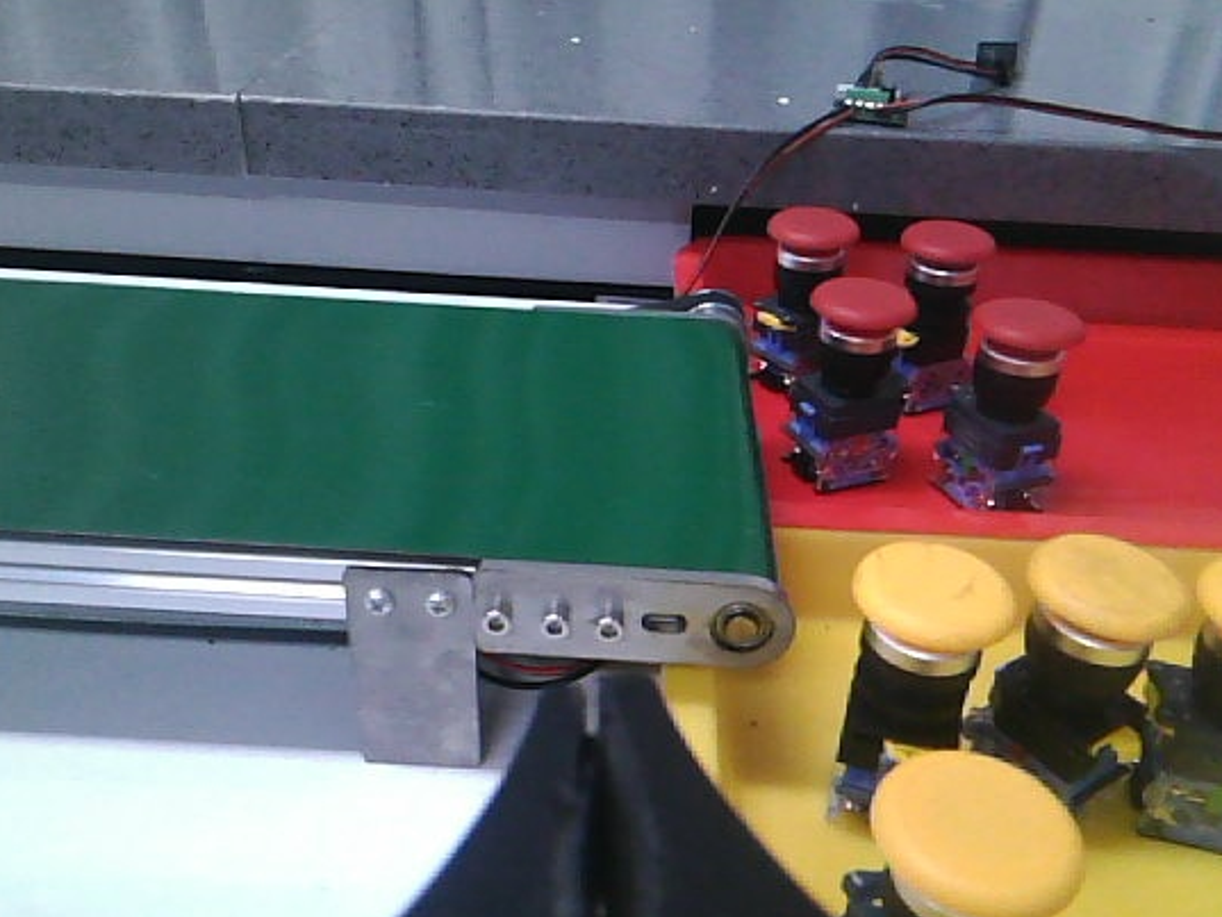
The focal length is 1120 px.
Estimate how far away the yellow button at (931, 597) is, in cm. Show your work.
Actual size ≈ 3.7 cm
Edge pixels: (854, 597), (1011, 597)
Size in pixels = 1011 - 854 = 157 px
Distance from the camera = focal length · actual size / size in pixels = 1120 · 3.7 / 157 = 26.4 cm
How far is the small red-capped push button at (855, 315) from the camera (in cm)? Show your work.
Actual size ≈ 3.4 cm
Edge pixels: (820, 315), (915, 315)
Size in pixels = 915 - 820 = 95 px
Distance from the camera = focal length · actual size / size in pixels = 1120 · 3.4 / 95 = 40.1 cm
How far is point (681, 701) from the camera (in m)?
0.30
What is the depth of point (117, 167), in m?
0.55
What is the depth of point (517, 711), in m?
0.34
